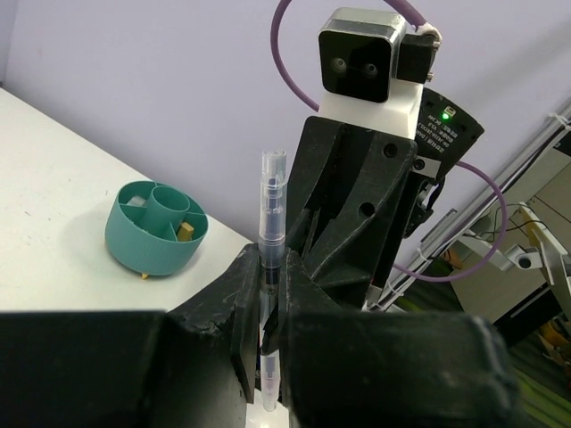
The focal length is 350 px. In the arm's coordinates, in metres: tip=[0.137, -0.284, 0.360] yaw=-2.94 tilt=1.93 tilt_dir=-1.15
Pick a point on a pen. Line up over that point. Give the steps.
Pen: at (274, 186)
Spot straight below the gripper: below the image
Offset right in the image ≈ -0.018 m
Offset up in the image ≈ -0.019 m (as if seen from straight overhead; perspective puts the point's pixel above the landing spot)
Image right, in the arm's axes = (cos(yaw), sin(yaw)) = (cos(-2.94), sin(-2.94)) = (-0.980, -0.200)
Image up, in the arm's axes = (-sin(yaw), cos(yaw)) = (0.200, -0.980)
Move = offset right * image right + offset up * image up = -0.018 * (-0.980, -0.200) + (-0.019) * (0.200, -0.980) = (0.014, 0.022) m
Target = tip + move = (0.137, -0.284) + (0.014, 0.022) = (0.151, -0.262) m
Distance to move = sqrt(0.014^2 + 0.022^2) = 0.026 m
Lined up to begin with (within 0.02 m)? 0.026 >= 0.02, so no
